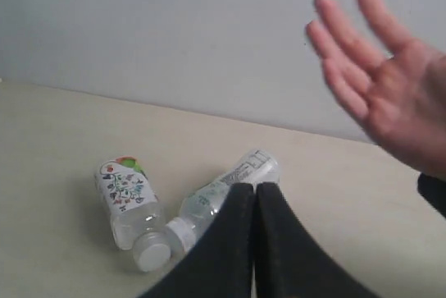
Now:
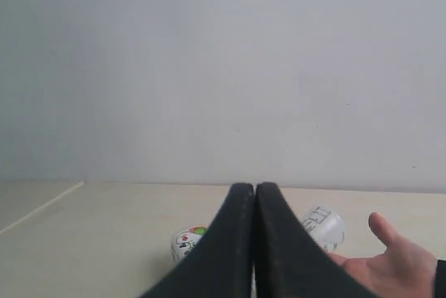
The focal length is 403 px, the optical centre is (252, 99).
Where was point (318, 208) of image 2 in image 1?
[257, 152]
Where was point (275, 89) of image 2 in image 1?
[228, 14]
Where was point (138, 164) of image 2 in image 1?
[65, 70]
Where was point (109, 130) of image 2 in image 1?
[32, 27]
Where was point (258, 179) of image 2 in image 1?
[198, 105]
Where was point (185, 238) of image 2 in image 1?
[110, 169]
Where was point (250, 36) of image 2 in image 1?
out of view
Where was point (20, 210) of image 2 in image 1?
out of view
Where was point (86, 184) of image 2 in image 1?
[4, 83]
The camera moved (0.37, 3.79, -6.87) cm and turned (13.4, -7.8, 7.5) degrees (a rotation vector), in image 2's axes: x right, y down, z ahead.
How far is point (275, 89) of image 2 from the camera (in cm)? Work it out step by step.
In image 1: (228, 14)
Lens distortion: small
Corrected for the turn = (228, 14) rotated by (-13.4, 7.8, -7.5) degrees = (278, 110)
Shift in y = 110 - 89 = 21 px
Pixels from centre = 110 - 99 = 11 px
Depth = (focal length · move down - pixels from centre · move ahead) / shift = (403 · 3.79 - 11 · (-6.87)) / 21 = (1527.37 - (-75.57)) / 21 = 1602.94 / 21 = 76.3 cm
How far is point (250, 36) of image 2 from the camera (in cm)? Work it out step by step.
In image 1: out of view, so can't triangulate
Depth by eye ≈ 76.0 cm
